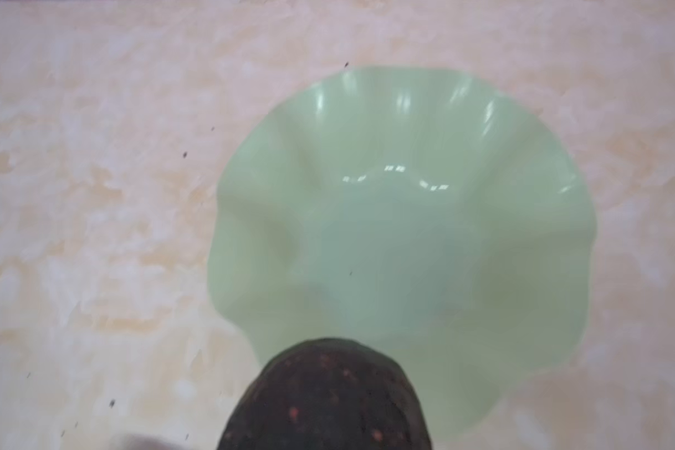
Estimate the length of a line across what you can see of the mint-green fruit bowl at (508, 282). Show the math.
True span ≈ 22.6 cm
Edges: (231, 157), (587, 314)
Apparent span = √((587 - 231)² + (314 - 157)²) = 389 px
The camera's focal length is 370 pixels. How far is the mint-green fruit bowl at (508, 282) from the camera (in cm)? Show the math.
Distance from the camera = focal length × true span / apparent span = 370 × 22.6 / 389 = 21.5 cm
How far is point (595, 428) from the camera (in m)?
0.226
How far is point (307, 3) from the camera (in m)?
0.391
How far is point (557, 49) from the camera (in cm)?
33.3
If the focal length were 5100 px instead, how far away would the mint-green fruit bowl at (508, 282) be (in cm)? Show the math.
Distance from the camera = focal length × true span / apparent span = 5100 × 22.6 / 389 = 296.3 cm
